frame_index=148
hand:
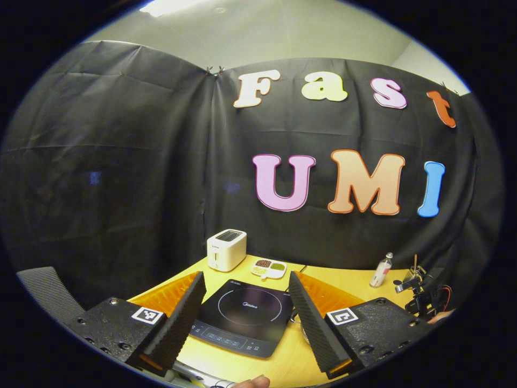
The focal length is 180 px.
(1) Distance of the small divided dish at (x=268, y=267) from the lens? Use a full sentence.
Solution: The small divided dish at (x=268, y=267) has a depth from the camera of 768mm.
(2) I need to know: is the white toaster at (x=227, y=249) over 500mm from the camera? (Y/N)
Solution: Y
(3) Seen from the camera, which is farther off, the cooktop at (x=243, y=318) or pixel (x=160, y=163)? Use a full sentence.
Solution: Comparing how far the cooktop at (x=243, y=318) and pixel (x=160, y=163) are from the camera, the farther is pixel (x=160, y=163).
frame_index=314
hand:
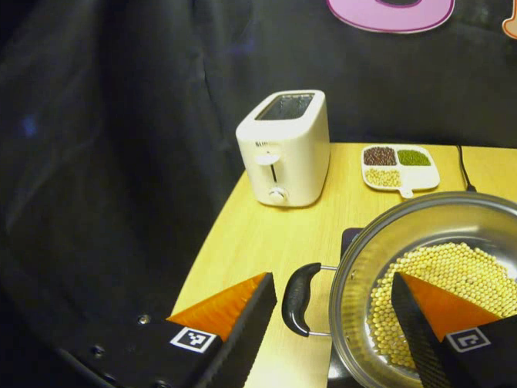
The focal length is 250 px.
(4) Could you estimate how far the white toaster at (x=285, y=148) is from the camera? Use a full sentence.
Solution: The white toaster at (x=285, y=148) has a depth from the camera of 353mm.
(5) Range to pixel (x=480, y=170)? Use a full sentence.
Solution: Relative to the camera, pixel (x=480, y=170) sits at a depth of 380mm.
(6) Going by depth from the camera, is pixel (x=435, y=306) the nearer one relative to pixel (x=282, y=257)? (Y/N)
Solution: Y
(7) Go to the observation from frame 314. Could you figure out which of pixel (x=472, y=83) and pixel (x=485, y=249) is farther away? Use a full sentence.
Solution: Ranking pixel (x=472, y=83) and pixel (x=485, y=249) by depth, the farther comes out as pixel (x=472, y=83).
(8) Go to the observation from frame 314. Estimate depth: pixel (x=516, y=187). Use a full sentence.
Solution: The camera sees pixel (x=516, y=187) at a depth of 307mm.
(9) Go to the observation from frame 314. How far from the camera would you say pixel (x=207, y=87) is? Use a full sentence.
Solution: The estimated depth of pixel (x=207, y=87) from the camera is 598mm.
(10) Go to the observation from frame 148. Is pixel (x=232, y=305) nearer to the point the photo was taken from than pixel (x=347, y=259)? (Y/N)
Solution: Y
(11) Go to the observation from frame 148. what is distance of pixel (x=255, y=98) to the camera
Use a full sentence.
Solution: Relative to the camera, pixel (x=255, y=98) sits at a depth of 855mm.
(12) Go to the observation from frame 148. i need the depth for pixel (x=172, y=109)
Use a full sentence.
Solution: Measured from the camera, pixel (x=172, y=109) is 751mm away.
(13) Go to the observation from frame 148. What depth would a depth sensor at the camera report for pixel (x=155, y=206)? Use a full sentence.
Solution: From the lens, pixel (x=155, y=206) is about 747mm away.
